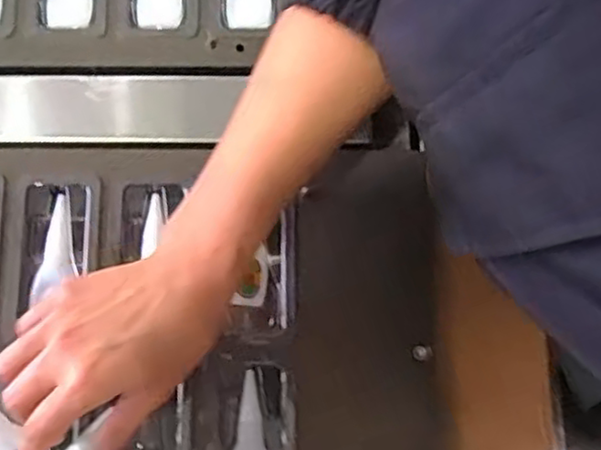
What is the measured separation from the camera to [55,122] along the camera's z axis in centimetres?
45.7

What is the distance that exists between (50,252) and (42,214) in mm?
25

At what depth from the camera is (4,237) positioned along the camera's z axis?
1.414ft

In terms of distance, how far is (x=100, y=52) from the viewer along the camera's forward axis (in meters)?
0.47

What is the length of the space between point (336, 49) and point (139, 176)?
0.521 ft

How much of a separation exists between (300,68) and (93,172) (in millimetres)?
162

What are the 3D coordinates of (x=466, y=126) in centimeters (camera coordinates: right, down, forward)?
(5.7, -3.4, 25.3)

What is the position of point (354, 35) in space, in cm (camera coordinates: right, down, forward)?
(2.6, -9.4, 35.9)

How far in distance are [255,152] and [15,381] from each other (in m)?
0.17

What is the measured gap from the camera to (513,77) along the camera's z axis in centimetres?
21.9

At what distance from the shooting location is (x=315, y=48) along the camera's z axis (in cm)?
36.0

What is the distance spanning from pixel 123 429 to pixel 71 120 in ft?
0.68

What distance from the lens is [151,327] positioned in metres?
0.34

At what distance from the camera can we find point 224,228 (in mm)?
356

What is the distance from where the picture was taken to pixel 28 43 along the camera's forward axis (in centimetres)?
46.6

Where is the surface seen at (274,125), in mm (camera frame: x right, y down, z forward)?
(-14, -50, 359)

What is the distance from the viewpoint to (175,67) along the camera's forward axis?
1.546ft
